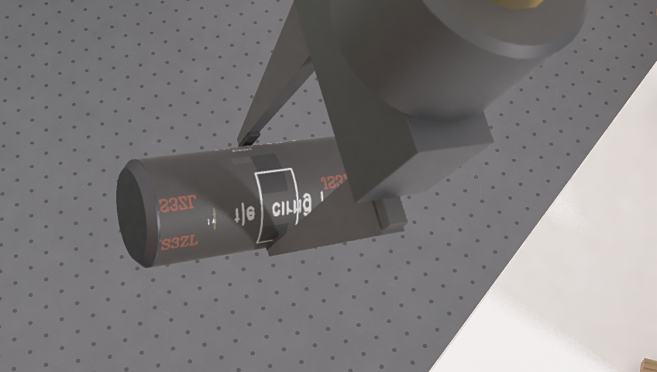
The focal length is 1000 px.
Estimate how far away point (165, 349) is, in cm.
155.4
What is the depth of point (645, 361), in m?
0.823
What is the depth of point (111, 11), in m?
1.898
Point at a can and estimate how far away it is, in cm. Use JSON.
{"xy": [221, 198], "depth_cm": 47.6}
